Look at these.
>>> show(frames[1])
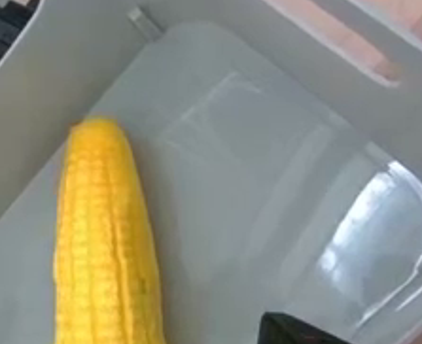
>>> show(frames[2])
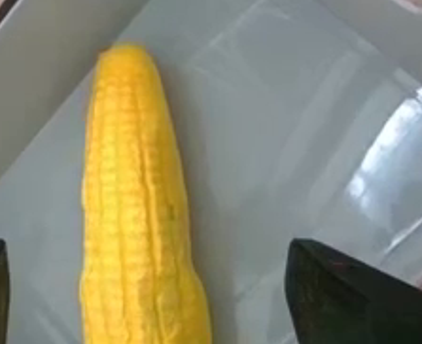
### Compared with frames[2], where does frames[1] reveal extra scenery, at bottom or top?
Top

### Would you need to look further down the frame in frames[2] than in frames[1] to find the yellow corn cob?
No

